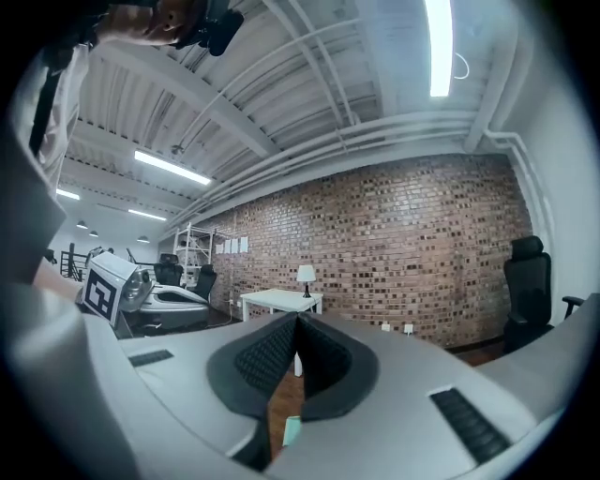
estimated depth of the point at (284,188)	7 feet
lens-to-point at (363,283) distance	5 feet
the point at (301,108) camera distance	4 feet
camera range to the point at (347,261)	5 feet
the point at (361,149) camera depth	5 feet
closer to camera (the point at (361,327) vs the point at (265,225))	the point at (361,327)
